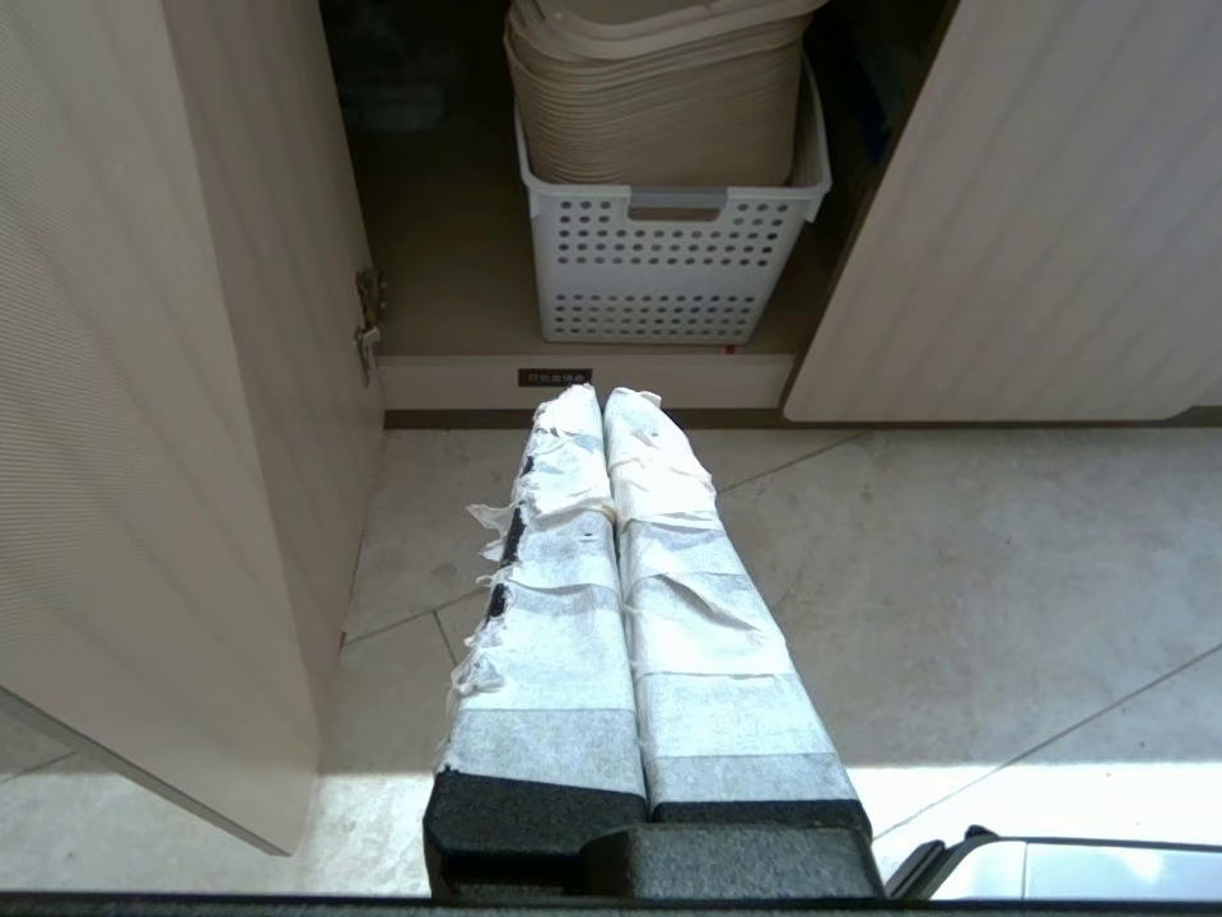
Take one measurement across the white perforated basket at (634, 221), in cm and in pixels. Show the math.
Physical size ≈ 24.8 cm
Edges: (532, 235), (822, 196)
Size in the image = √((822 - 532)² + (235 - 196)²) = 293 px
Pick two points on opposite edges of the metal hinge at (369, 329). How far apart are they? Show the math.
Physical size ≈ 10.9 cm
Edges: (369, 385), (371, 266)
Size in the image = √((371 - 369)² + (385 - 266)²) = 119 px
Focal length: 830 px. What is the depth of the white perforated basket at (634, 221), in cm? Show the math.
Distance = focal length · physical size / size in the image = 830 · 24.8 / 293 = 70.3 cm
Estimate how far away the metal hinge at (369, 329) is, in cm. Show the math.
Distance = focal length · physical size / size in the image = 830 · 10.9 / 119 = 76.0 cm
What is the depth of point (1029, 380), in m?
0.79
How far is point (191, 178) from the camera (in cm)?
37.1
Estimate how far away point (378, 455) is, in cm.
81.7
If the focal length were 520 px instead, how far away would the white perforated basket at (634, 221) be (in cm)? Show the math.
Distance = focal length · physical size / size in the image = 520 · 24.8 / 293 = 44.0 cm
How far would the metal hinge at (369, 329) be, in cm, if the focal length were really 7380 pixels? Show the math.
Distance = focal length · physical size / size in the image = 7380 · 10.9 / 119 = 676.0 cm
